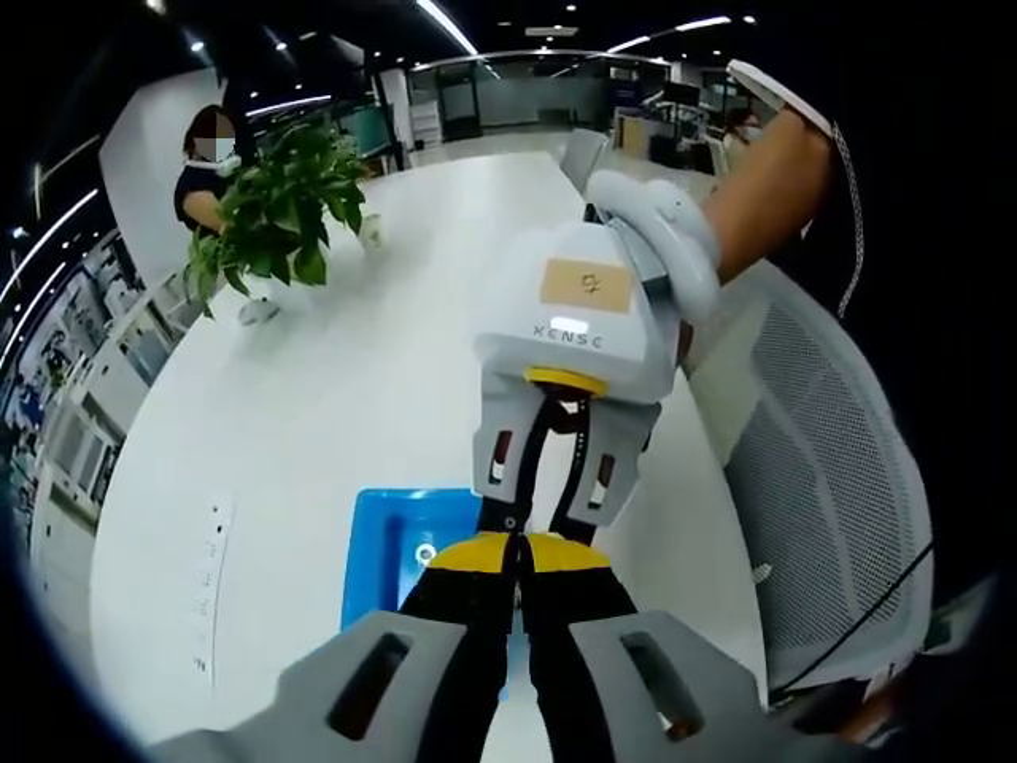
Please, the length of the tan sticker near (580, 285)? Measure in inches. approximately 0.9 in
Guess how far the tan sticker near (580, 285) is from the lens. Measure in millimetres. approximately 87 mm
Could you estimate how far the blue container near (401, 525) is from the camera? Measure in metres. approximately 0.279 m
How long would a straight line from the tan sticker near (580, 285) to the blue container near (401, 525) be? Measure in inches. approximately 10.9 in
